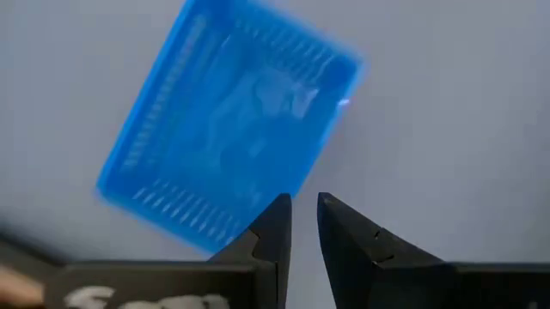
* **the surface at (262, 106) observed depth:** 23 centimeters
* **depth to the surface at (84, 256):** 24 centimeters
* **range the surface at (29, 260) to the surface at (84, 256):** 5 centimeters
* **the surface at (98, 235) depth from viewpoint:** 24 centimeters
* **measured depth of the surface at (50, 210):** 24 centimeters
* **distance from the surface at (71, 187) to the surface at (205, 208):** 12 centimeters
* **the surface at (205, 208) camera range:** 24 centimeters
